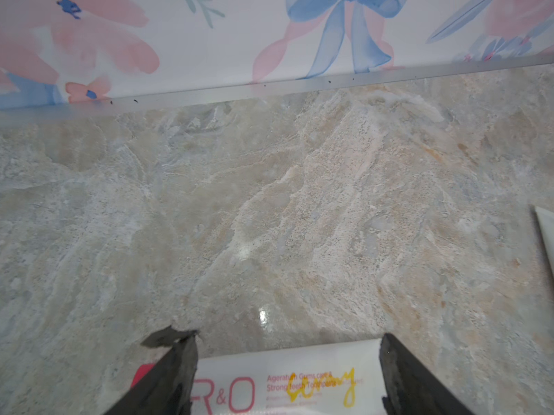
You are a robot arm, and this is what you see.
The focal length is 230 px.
Q1. Given the wrist camera frame, should the end effector be moved up or down to point directly at the white toothpaste tube located at <285, 382>?
1. up 2. down
A1. 2. down

Q2. How far should the end effector advance along its axis to be level with the white toothpaste tube located at <285, 382>?
1. 4 centimetres 2. 2 centimetres
A2. 2. 2 centimetres

